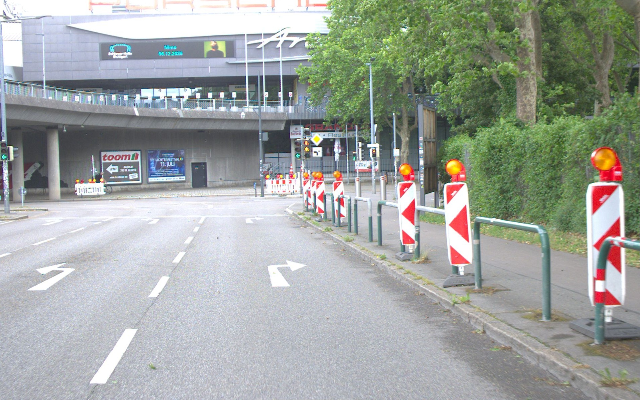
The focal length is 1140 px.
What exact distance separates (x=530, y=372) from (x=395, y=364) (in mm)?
1118

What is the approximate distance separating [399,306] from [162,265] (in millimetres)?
7292

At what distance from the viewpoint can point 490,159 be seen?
27.8 metres

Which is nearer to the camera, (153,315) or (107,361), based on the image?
(107,361)

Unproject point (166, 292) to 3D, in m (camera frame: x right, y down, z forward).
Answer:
(-2.01, 1.27, 15.09)

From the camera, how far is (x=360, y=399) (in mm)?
7838

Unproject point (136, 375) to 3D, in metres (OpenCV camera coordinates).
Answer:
(-1.40, 1.38, 8.85)

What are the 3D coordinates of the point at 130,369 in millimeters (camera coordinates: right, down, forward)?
(-1509, 1390, 9201)

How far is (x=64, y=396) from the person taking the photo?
8016 millimetres

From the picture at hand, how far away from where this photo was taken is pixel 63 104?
250ft

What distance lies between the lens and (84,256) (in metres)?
22.3

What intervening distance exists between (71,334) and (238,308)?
2.66 metres

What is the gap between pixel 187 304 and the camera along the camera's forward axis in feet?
45.2

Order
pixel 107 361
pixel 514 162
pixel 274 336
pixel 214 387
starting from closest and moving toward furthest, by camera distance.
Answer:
pixel 214 387 → pixel 107 361 → pixel 274 336 → pixel 514 162

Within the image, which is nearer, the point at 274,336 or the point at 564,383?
the point at 564,383

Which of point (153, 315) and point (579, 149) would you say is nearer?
point (153, 315)

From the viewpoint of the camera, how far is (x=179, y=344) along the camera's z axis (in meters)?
10.5

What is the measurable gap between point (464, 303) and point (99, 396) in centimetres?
535

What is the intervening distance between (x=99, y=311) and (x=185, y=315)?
3.68 feet

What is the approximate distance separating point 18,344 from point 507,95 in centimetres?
3267

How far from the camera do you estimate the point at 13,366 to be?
9333 millimetres

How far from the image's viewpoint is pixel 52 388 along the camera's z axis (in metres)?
8.31

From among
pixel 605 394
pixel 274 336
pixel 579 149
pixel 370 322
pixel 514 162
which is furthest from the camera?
pixel 514 162
